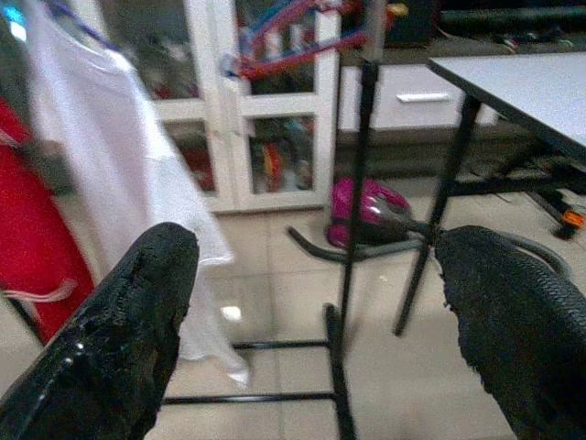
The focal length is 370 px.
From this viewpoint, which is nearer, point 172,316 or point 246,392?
point 172,316

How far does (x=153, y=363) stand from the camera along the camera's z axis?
2.75 inches

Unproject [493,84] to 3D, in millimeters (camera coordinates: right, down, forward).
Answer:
(291, -188, 541)

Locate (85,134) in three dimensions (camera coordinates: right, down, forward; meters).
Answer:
(-0.290, -0.112, 0.520)

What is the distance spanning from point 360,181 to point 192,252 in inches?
20.89

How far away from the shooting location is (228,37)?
103.2 centimetres

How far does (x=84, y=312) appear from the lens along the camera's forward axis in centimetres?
6.2

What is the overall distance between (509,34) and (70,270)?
1.40m

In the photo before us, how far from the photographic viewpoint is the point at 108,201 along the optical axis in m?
0.56

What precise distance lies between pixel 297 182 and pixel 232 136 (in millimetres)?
306

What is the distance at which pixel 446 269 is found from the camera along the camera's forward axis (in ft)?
0.32

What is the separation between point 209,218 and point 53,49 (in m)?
0.29

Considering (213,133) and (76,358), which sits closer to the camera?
(76,358)

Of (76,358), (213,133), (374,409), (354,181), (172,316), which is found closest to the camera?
(76,358)

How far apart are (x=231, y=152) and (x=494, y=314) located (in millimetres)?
1197

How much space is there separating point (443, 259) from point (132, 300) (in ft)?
0.25

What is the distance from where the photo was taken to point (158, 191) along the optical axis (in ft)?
1.44

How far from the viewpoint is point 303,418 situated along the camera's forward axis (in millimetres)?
824

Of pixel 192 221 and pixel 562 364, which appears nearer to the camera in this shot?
pixel 562 364

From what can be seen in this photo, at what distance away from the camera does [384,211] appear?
1.20 m

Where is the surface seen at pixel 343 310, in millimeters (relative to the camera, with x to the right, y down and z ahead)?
(105, 199, 773)

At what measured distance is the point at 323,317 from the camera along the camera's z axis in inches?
40.50

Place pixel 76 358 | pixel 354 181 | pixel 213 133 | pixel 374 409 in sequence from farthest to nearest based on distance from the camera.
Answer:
1. pixel 213 133
2. pixel 374 409
3. pixel 354 181
4. pixel 76 358
